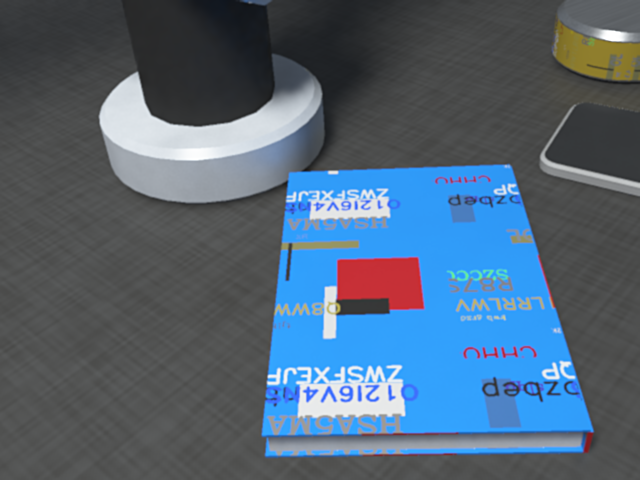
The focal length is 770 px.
Give the 3D distance separating the book seen at (416, 321) and point (120, 177). Report lengths in cm.
20.3 centimeters
Give the 3D distance separating point (619, 355) and point (164, 106). Report lengths in cm.
25.8 centimeters
Give the 3D distance separating point (349, 175) and point (191, 306). Report lengths in cm.
11.3 centimeters
